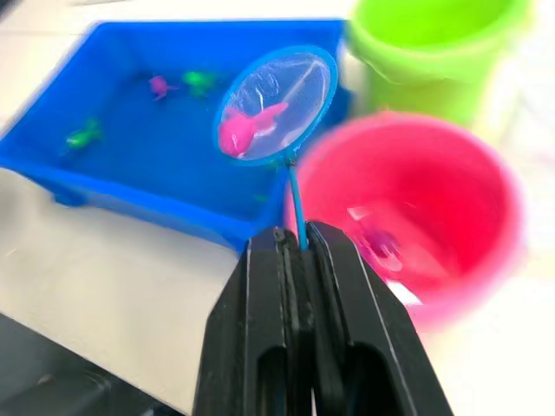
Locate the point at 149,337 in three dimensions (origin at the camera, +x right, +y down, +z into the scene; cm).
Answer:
(-10.5, 10.6, 27.4)

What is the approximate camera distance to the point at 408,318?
61 mm

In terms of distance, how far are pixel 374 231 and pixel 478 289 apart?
0.310 feet

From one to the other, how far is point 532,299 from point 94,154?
1.399ft

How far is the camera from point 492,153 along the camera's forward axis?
175mm

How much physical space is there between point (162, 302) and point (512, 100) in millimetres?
347

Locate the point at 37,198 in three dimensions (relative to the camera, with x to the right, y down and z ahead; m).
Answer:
(-0.279, -0.008, 0.389)

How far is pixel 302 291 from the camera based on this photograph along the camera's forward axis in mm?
67

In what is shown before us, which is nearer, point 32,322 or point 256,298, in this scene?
point 256,298

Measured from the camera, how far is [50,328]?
30.2 centimetres

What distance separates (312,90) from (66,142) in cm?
31.9

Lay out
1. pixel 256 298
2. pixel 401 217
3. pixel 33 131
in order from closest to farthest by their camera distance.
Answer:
pixel 256 298 → pixel 401 217 → pixel 33 131

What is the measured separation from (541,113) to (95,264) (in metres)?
0.42

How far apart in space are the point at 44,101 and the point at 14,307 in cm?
20.7

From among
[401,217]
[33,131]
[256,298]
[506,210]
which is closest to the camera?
[256,298]

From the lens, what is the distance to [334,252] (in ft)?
0.23

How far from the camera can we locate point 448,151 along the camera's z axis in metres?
0.20

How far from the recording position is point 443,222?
0.23 meters

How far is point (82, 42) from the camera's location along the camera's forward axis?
14.61 inches

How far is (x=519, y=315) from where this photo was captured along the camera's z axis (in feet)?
0.71

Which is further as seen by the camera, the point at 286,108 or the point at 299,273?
the point at 286,108

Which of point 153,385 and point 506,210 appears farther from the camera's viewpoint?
point 153,385

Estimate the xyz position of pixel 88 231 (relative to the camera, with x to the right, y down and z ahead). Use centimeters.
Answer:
(-19.6, 2.6, 34.7)
